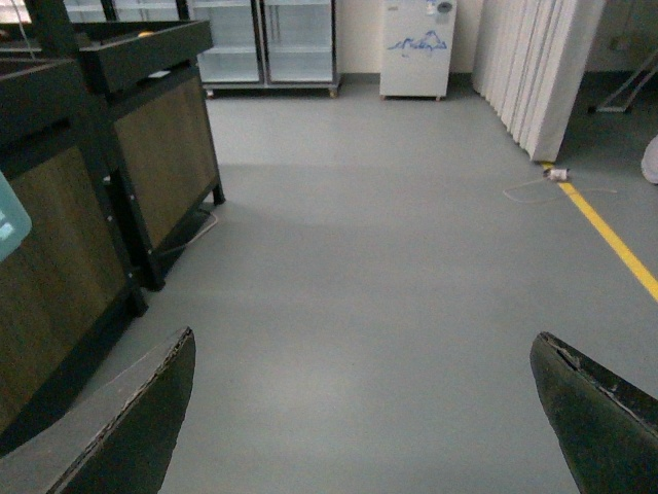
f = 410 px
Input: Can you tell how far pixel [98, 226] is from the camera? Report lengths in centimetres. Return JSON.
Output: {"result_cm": 107.2}
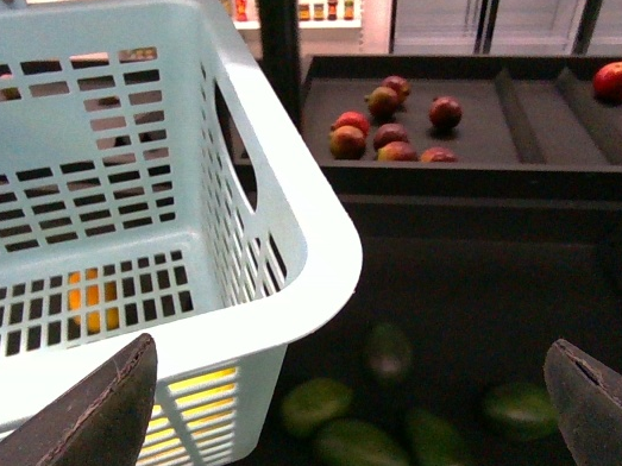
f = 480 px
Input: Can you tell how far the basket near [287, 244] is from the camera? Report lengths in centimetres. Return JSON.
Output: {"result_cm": 18.2}
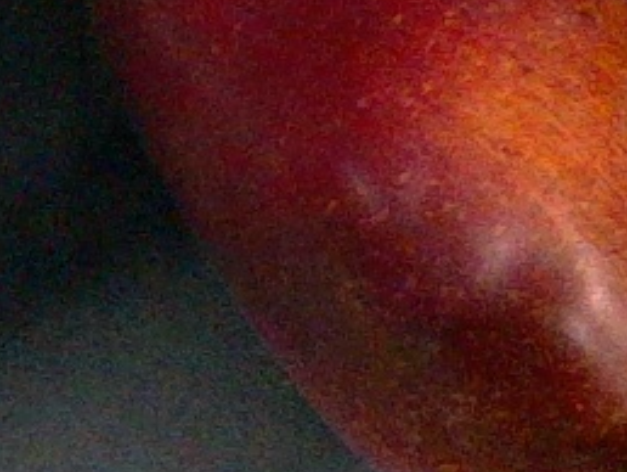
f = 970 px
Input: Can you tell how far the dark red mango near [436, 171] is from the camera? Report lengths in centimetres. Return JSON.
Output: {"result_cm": 10.2}
